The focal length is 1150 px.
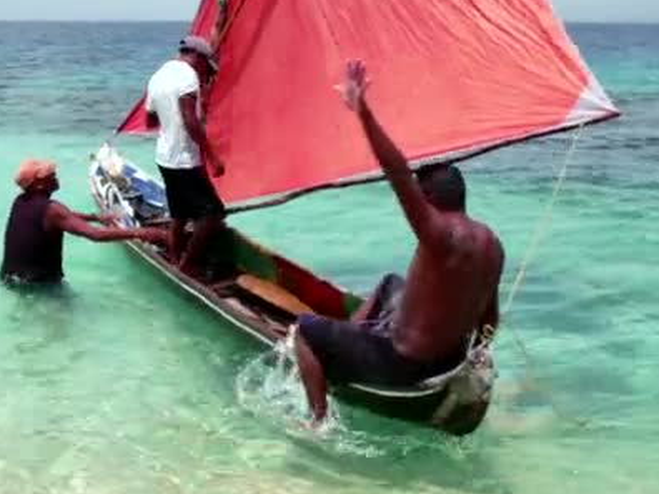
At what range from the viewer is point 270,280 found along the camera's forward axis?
947cm

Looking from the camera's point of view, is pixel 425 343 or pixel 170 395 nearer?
pixel 425 343

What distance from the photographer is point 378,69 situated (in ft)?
23.8

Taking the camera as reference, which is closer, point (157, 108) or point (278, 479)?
point (278, 479)

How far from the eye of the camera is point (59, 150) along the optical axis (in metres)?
22.9

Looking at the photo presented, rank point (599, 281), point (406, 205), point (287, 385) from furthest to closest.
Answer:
point (599, 281) → point (287, 385) → point (406, 205)

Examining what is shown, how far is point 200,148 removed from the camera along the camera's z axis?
8960 millimetres

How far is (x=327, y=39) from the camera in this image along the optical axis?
7.76 meters

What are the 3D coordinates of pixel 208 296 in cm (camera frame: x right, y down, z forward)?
(-92, 38, 885)

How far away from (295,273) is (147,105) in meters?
1.79

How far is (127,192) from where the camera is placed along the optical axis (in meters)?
12.3

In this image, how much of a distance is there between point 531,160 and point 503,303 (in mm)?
11277

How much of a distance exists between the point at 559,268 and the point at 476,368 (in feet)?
20.3

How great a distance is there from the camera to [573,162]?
20826 millimetres

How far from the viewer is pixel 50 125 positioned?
1080 inches

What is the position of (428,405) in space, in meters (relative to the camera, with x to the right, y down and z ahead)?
(0.55, 0.89, 6.44)

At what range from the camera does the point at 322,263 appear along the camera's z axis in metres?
12.5

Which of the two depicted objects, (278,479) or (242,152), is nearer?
(278,479)

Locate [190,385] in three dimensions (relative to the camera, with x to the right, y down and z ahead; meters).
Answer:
(-0.99, 0.98, 8.23)

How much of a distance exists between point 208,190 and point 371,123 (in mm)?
4125

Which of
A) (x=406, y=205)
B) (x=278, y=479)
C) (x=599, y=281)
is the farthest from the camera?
(x=599, y=281)

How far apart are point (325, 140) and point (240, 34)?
1571 mm

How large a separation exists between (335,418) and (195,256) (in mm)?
2971
